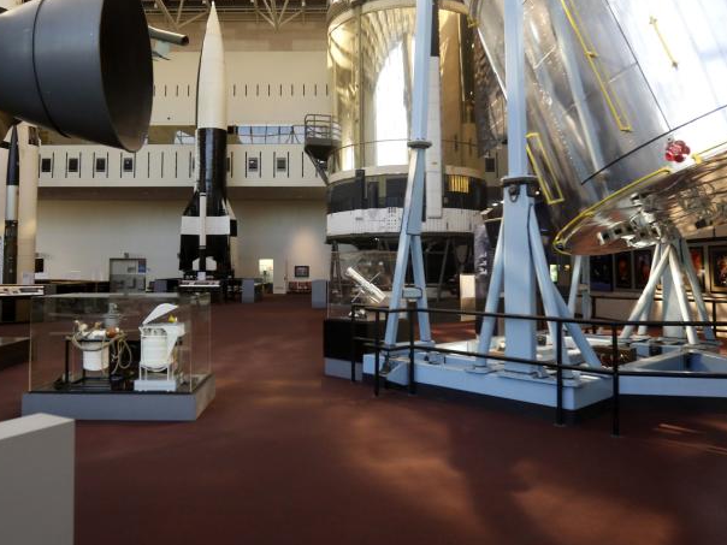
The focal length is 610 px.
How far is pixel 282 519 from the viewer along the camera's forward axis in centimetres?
309

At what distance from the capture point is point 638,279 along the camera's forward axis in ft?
42.3

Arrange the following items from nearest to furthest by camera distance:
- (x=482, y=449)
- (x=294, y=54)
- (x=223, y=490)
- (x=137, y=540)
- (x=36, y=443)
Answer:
(x=36, y=443), (x=137, y=540), (x=223, y=490), (x=482, y=449), (x=294, y=54)

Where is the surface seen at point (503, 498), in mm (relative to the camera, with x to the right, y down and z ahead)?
(747, 1218, 3470)

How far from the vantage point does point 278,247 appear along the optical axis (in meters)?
26.2

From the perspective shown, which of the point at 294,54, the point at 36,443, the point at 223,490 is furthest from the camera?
the point at 294,54

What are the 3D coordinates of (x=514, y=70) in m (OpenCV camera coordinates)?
(1.34, -1.82, 5.52)

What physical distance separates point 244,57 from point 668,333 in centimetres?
2097

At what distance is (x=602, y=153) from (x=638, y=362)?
2267mm

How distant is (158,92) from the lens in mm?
24494

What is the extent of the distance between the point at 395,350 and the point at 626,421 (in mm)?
2282

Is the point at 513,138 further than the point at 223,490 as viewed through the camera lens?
Yes

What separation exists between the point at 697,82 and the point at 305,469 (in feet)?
12.6

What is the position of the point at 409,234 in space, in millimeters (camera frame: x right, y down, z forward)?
(492, -428, 6738)

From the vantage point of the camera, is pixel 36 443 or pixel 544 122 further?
pixel 544 122

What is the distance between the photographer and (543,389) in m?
5.23

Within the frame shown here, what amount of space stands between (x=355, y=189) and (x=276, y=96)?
10706mm

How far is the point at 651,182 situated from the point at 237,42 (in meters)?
24.6

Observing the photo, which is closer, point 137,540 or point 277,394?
point 137,540

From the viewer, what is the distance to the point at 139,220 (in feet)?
84.6

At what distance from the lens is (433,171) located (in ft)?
38.8

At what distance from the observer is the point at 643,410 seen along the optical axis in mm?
5634

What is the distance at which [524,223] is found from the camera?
5631mm
